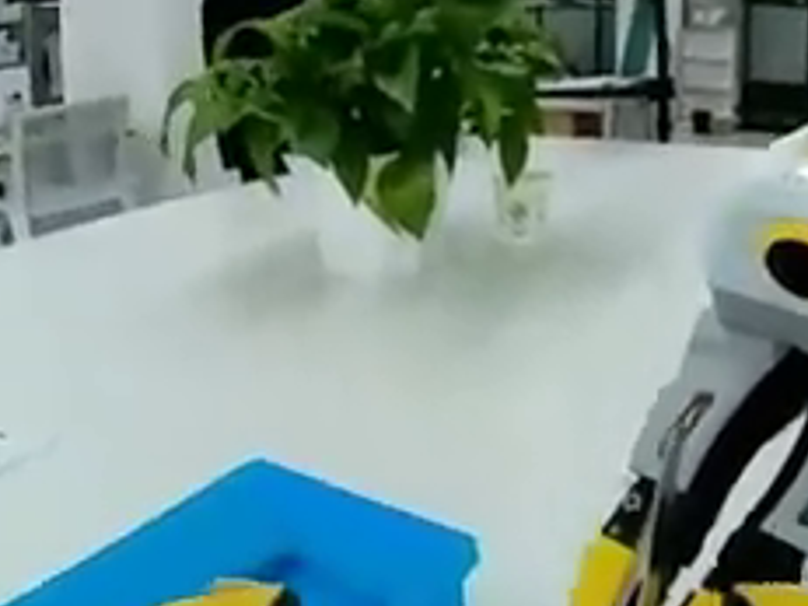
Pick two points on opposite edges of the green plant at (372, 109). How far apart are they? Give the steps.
Real size ≈ 31.4 cm
Edges: (258, 171), (536, 22)
Apparent size = √((536 − 258)² + (171 − 22)²) = 315 px
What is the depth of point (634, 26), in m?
2.01
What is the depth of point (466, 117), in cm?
68.9
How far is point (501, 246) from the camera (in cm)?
86.6
